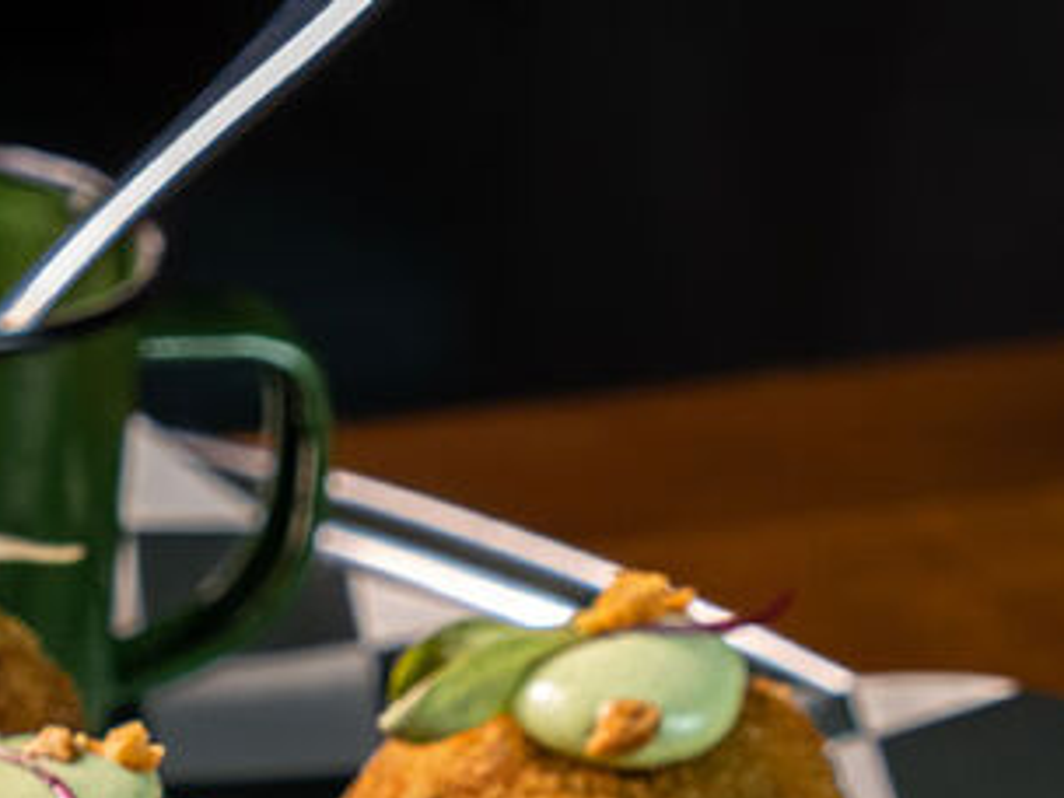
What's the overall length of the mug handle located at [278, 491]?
1.5 in

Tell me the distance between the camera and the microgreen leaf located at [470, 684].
16.6 in

